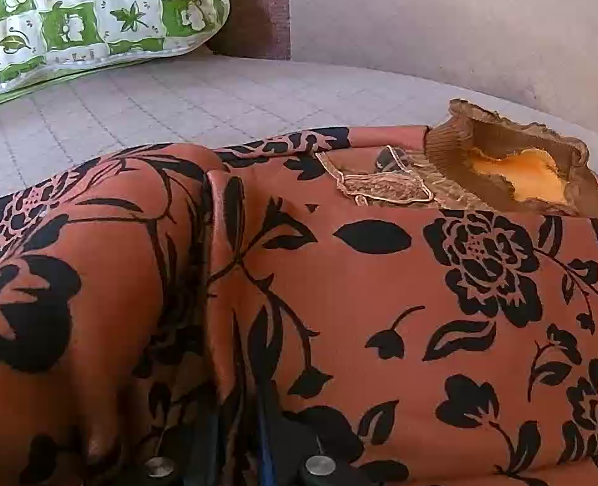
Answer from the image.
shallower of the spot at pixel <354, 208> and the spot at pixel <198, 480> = the spot at pixel <198, 480>
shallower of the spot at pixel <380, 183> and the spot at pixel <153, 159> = the spot at pixel <153, 159>
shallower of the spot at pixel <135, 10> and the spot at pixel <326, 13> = the spot at pixel <135, 10>
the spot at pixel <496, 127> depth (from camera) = 24 centimeters
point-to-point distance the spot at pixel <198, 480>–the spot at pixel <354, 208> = 15 centimeters
